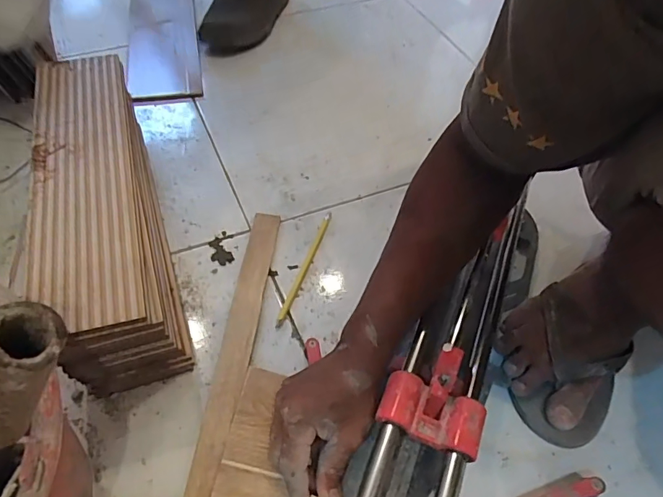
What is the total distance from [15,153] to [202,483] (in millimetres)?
558

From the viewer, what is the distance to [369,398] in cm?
39.5

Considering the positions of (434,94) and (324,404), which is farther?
(434,94)

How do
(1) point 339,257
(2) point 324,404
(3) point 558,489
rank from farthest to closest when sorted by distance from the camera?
(1) point 339,257 > (3) point 558,489 > (2) point 324,404

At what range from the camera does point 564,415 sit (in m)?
0.456

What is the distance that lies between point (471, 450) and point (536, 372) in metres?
0.151

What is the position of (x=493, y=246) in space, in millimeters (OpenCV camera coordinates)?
(158, -1, 466)

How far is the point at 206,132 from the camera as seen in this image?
72.4cm

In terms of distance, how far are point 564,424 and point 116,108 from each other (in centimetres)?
59.1

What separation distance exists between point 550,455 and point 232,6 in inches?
35.54

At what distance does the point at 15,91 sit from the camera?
72.4 centimetres

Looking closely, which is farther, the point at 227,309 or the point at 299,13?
the point at 299,13

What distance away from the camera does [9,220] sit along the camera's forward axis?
0.587 m

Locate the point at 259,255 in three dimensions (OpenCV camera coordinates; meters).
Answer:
(-0.091, 0.009, 0.578)

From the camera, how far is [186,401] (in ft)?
1.535

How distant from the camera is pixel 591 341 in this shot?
478mm

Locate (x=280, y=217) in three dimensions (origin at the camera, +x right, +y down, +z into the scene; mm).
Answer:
(-70, -41, 627)

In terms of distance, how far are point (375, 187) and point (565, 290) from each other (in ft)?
0.916

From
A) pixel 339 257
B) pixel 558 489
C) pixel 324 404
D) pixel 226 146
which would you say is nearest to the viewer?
pixel 324 404

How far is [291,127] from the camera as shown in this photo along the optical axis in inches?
30.08

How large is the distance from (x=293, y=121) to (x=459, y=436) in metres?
0.559

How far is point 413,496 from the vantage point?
40.8cm
